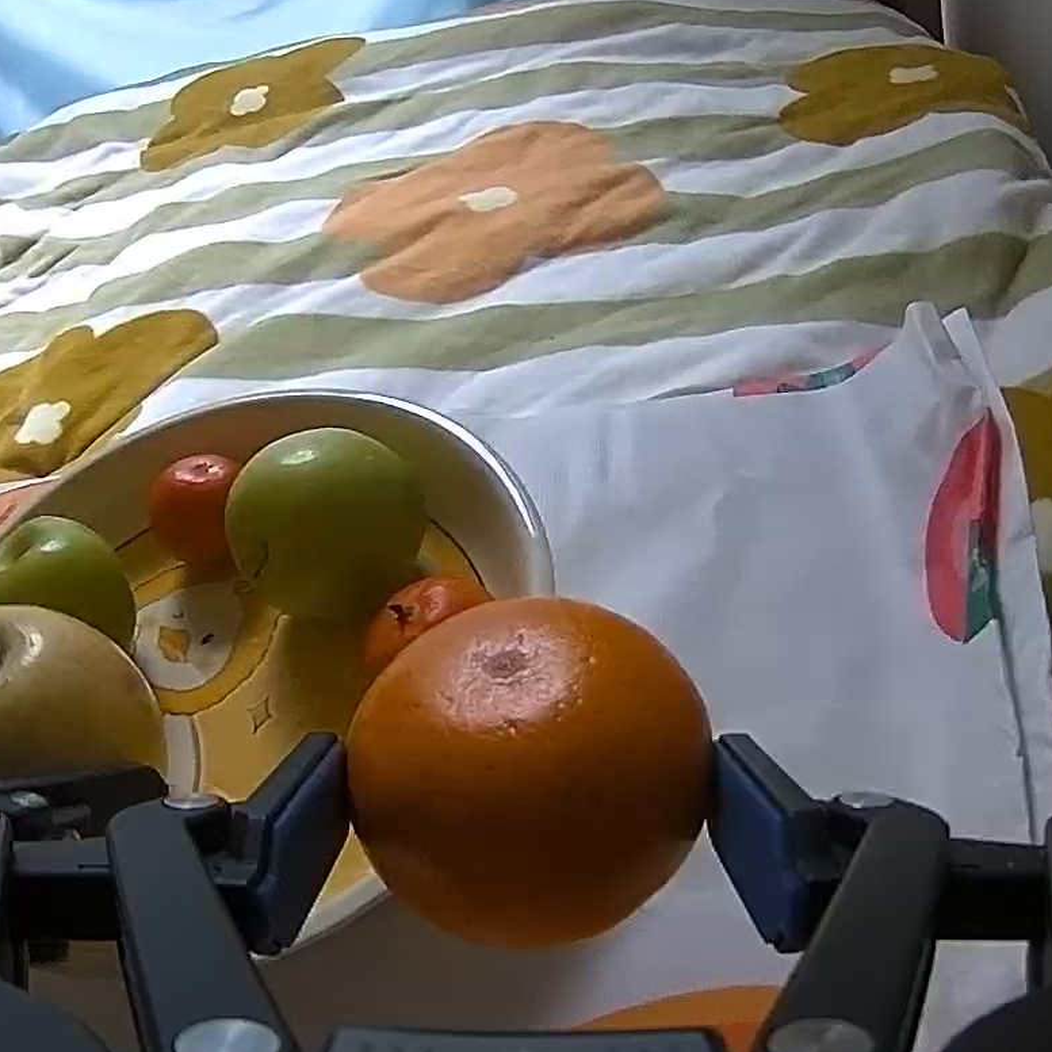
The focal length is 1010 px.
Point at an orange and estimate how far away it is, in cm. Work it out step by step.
Pixel: (532, 748)
Edges: (348, 773), (708, 773)
Apparent span = 708 - 348 = 360 px
True span ~ 4.6 cm
Depth = focal length * true span / apparent span = 1010 * 4.6 / 360 = 12.9 cm
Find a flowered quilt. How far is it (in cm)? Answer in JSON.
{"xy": [691, 186], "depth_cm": 79.0}
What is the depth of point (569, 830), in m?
0.117
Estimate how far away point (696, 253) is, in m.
0.721
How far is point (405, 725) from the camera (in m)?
0.125
